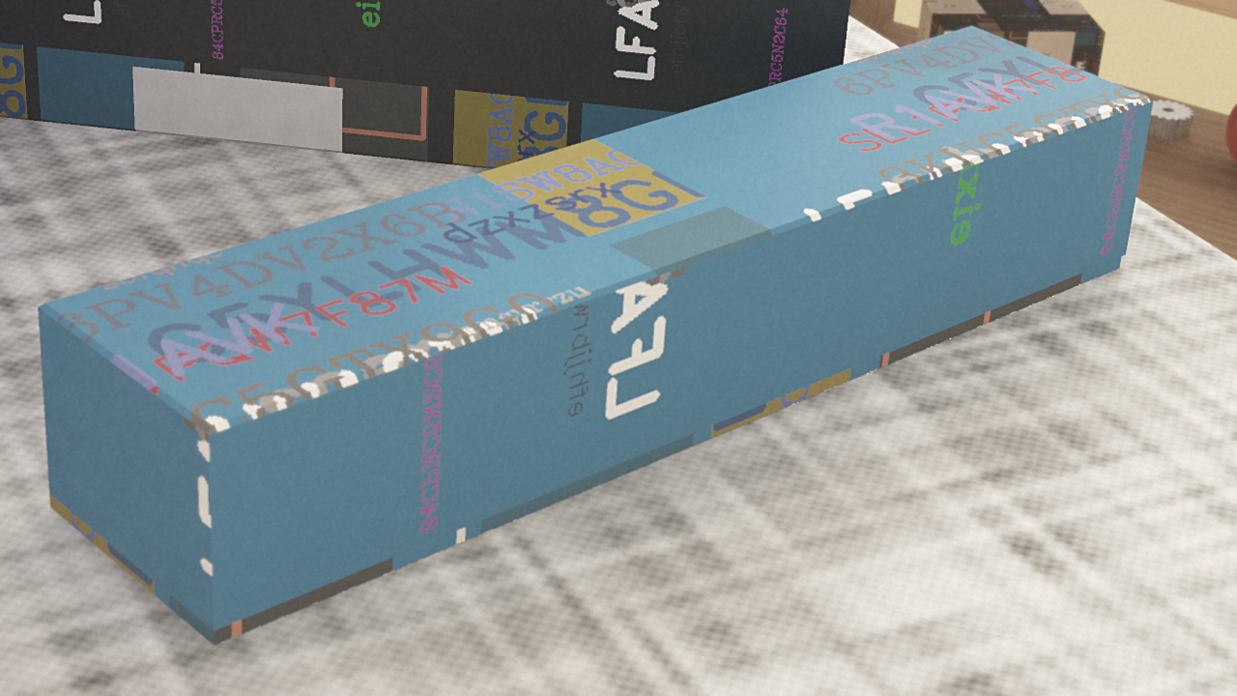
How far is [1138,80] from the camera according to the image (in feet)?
8.061

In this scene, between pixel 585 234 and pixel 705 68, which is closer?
pixel 585 234

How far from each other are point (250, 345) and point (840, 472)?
10.3cm

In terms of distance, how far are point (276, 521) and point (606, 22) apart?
16.5 centimetres

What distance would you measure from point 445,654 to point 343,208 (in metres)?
0.148

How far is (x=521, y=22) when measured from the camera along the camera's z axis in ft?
1.540

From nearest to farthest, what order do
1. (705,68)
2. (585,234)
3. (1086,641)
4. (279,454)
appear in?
(279,454), (1086,641), (585,234), (705,68)

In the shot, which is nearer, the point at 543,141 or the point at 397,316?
the point at 397,316

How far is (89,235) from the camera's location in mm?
448

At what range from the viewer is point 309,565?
0.343 meters

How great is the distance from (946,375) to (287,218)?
13.1 cm

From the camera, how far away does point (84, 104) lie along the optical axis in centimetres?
48.9

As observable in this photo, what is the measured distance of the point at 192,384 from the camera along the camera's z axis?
329 mm

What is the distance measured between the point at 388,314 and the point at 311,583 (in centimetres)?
4.1

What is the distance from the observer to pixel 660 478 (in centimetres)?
38.4

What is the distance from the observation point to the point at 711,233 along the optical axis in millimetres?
382

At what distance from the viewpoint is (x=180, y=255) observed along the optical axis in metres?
0.443

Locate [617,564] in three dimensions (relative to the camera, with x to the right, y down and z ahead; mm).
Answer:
(0, 33, 362)

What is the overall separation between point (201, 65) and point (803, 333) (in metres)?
0.151

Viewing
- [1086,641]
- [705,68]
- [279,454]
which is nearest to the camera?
[279,454]

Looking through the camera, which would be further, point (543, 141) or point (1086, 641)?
point (543, 141)

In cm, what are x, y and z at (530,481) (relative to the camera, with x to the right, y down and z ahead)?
(-1.4, 2.1, 36.8)

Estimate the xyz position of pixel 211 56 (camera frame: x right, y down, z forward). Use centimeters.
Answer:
(-8.2, -5.9, 48.1)
